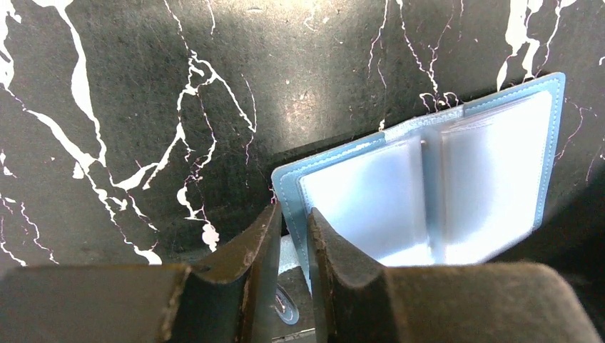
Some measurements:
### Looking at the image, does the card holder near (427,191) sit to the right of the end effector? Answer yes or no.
yes

